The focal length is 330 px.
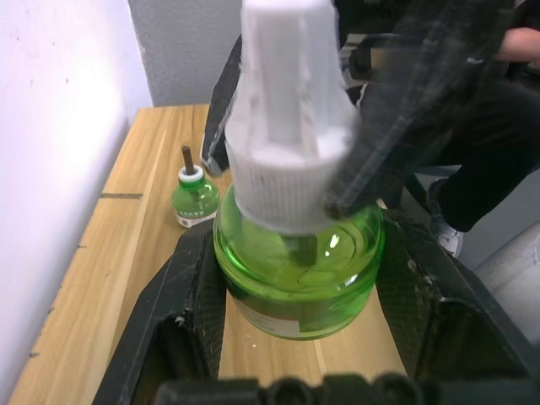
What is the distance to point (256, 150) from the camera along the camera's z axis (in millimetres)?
56

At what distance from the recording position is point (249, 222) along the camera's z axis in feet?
0.229

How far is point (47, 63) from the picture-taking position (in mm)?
301

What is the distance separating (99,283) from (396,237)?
26.0 cm

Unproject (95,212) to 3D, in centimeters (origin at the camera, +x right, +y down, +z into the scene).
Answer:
(-17.7, 1.1, 33.8)

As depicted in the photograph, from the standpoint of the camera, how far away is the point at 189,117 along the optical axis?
501 millimetres

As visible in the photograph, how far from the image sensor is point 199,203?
11.94 inches

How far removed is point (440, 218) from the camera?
910 mm

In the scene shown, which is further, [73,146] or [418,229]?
[73,146]

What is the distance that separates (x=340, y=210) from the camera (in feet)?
0.195

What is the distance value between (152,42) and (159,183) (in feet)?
1.343

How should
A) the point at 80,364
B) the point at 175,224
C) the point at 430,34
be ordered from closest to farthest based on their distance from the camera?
1. the point at 430,34
2. the point at 80,364
3. the point at 175,224

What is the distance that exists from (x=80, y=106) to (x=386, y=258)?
0.380m

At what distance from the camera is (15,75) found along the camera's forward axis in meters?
0.254

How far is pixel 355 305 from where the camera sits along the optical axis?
0.078 m

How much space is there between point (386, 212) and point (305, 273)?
0.030 m

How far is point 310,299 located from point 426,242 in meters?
0.028

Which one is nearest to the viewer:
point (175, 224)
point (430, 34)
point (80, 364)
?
point (430, 34)

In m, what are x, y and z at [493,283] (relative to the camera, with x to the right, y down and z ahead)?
(0.231, 0.084, 0.337)

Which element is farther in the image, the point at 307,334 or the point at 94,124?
the point at 94,124

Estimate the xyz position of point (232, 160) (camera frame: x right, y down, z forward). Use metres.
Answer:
(-0.007, -0.008, 0.061)

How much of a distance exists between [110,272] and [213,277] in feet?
0.775

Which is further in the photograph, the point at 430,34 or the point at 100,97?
the point at 100,97
